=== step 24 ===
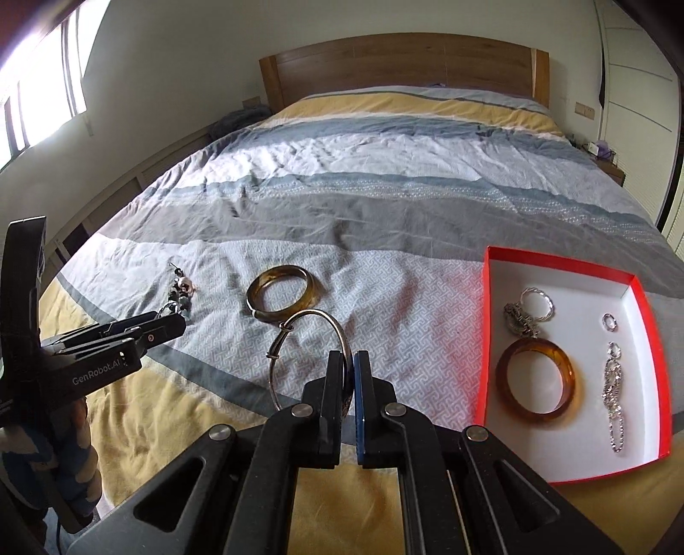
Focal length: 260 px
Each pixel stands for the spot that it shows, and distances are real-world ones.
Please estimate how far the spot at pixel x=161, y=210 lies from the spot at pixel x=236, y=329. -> roughly 22.1 inches
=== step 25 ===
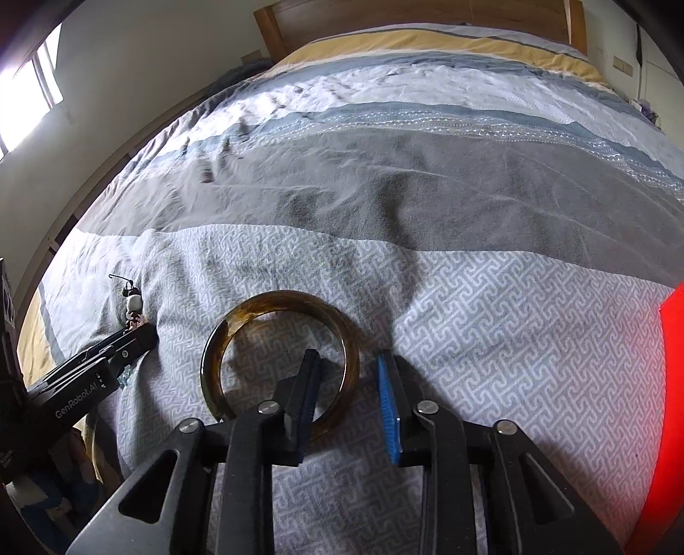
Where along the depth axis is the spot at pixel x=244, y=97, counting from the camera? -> roughly 25.3 inches
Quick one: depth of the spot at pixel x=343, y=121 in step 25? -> roughly 10.0 inches
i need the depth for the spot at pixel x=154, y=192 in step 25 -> roughly 12.2 inches
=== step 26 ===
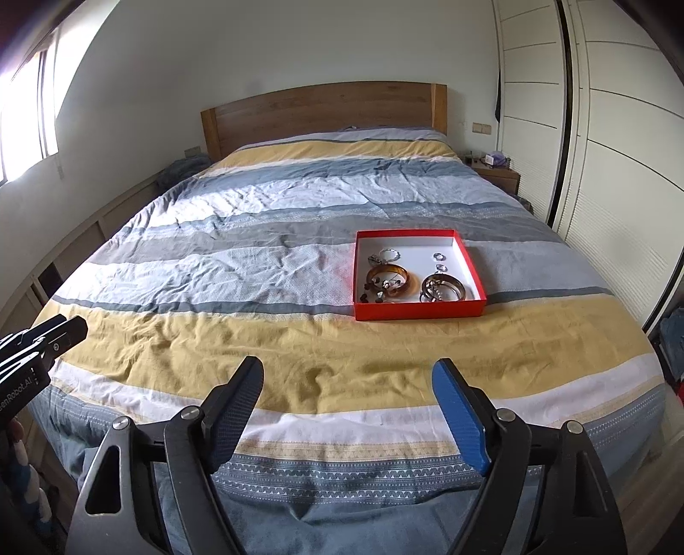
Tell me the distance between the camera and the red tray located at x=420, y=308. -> roughly 14.8 inches
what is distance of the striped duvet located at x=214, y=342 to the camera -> roughly 14.4 inches
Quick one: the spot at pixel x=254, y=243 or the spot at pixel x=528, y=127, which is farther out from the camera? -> the spot at pixel x=528, y=127
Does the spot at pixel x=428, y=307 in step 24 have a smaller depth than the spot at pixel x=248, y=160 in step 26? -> yes
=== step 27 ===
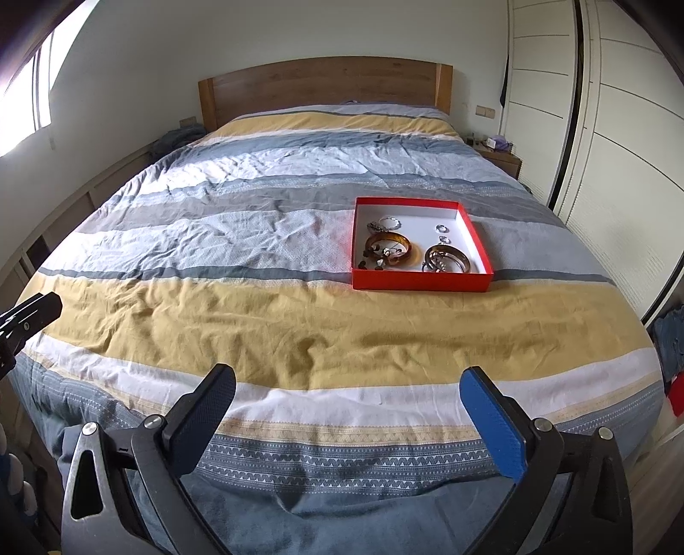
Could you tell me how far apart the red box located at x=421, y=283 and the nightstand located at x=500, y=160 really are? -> roughly 66.4 inches
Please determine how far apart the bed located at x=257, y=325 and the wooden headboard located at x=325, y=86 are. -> roughly 71.9 inches
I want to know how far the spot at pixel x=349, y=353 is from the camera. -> roughly 11.6 inches
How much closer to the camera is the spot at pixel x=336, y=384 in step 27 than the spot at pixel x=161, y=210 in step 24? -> 11.3 inches
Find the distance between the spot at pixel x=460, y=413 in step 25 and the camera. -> roughly 3.2 inches
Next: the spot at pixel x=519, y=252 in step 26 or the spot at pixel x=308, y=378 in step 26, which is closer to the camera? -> the spot at pixel x=308, y=378 in step 26
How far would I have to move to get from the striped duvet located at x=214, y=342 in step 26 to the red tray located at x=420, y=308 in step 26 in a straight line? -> roughly 12.5 inches
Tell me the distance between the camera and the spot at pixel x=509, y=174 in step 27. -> roughly 58.4 inches
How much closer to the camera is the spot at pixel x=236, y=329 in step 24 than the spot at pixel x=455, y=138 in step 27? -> 38.2 inches
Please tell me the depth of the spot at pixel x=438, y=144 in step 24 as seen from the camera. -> roughly 23.3 inches
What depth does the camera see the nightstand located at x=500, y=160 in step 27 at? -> roughly 56.3 inches
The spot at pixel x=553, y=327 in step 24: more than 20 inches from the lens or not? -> no
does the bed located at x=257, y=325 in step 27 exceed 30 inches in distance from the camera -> no
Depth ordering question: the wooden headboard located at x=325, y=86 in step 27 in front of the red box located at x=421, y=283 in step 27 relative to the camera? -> no
